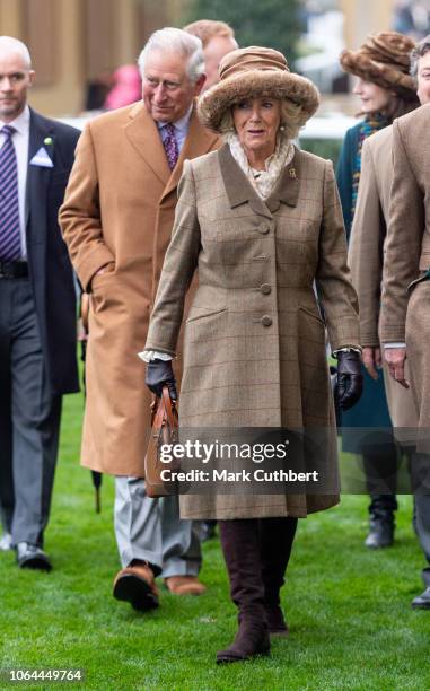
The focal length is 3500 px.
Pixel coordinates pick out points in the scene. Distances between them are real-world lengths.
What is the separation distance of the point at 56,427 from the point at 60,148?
1311mm

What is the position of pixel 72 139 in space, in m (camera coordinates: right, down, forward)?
(-0.65, -0.94, 16.04)

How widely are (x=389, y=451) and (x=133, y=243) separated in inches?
76.9

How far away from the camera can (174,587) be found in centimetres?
1465

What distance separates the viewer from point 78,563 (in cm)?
1599

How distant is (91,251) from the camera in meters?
14.0

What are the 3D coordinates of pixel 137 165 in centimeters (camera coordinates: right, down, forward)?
(-31, -72, 1398)

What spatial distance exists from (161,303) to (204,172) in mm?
481

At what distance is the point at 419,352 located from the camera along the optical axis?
11749 millimetres

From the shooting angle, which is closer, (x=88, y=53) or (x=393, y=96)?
(x=393, y=96)

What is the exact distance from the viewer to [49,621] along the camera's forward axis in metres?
13.6

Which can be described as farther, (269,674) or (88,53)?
(88,53)

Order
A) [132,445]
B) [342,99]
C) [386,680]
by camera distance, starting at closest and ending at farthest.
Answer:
1. [386,680]
2. [132,445]
3. [342,99]

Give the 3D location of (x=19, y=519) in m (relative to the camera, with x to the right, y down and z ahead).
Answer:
(-0.90, 0.80, 16.07)

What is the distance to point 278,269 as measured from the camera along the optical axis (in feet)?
39.4

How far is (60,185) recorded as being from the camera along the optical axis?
1587 centimetres

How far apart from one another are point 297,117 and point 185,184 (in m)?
0.46

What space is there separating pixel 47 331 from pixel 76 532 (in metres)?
2.03

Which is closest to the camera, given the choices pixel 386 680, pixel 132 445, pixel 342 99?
pixel 386 680

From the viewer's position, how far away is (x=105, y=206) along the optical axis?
46.3 ft

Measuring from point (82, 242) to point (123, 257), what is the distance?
23 centimetres

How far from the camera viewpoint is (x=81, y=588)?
1486cm

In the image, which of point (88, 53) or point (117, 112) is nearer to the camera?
point (117, 112)
